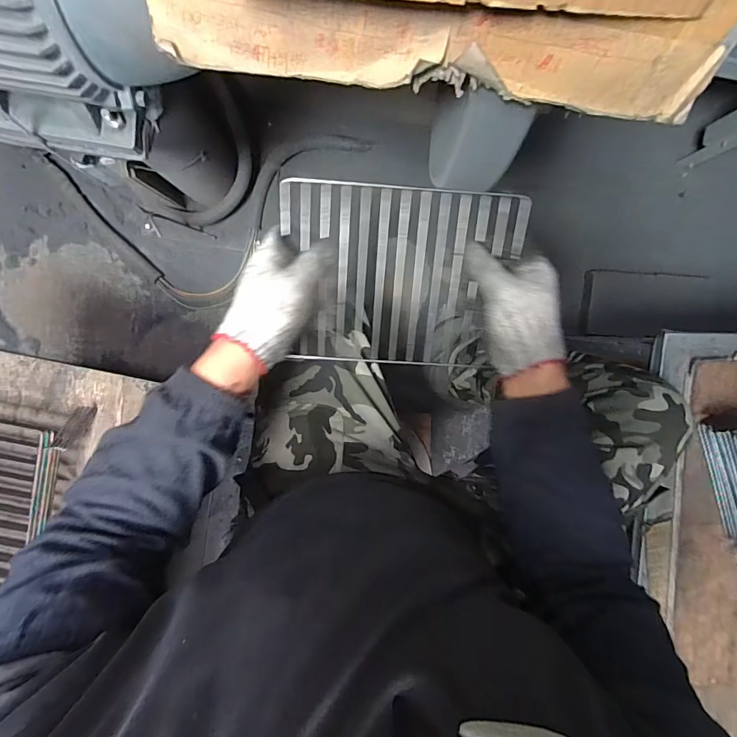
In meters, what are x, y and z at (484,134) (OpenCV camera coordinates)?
(0.090, -0.182, 0.318)

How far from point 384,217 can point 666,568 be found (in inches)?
25.26

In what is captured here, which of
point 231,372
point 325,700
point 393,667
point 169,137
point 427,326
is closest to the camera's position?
point 325,700

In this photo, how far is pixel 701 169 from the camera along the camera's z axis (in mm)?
937

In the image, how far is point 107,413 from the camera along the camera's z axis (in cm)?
50.3

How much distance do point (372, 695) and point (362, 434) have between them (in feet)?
1.162

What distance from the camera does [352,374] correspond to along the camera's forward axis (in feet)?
1.940

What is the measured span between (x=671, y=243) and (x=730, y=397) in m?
0.631

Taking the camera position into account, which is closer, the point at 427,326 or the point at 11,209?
the point at 427,326

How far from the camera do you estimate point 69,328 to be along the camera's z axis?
976mm

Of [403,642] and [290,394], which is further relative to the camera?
[290,394]

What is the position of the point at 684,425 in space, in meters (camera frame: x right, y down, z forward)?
(0.378, 0.069, 0.489)

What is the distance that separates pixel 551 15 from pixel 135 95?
379 millimetres

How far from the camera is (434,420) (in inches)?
41.43

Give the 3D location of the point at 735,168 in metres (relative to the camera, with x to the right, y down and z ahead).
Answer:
(0.808, -0.440, 0.901)

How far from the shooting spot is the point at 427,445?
3.378 feet

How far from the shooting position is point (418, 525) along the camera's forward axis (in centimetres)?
39.6

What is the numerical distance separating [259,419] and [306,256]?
275mm

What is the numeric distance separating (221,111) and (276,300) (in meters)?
0.616

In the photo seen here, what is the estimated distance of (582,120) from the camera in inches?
39.28

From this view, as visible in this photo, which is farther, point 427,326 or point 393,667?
point 427,326

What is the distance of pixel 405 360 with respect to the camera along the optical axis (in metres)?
0.469

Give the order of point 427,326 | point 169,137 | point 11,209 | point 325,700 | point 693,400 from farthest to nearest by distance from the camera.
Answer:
point 11,209, point 169,137, point 693,400, point 427,326, point 325,700
